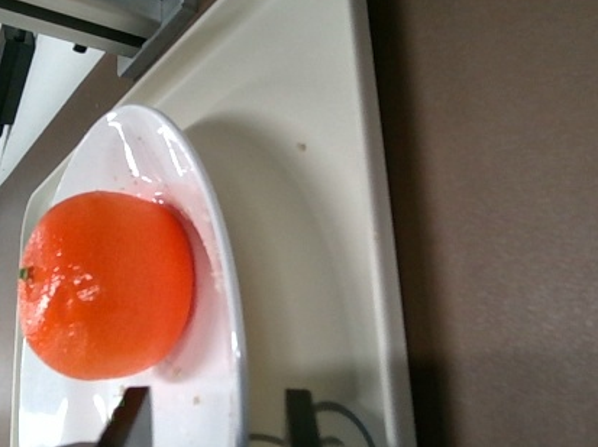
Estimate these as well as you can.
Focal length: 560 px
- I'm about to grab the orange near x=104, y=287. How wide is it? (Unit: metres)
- about 0.068 metres
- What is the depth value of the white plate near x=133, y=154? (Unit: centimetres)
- about 24.5 centimetres
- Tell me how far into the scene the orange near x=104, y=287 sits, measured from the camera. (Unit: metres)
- about 0.199 metres
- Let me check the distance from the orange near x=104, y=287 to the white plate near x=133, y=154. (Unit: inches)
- about 2.7 inches
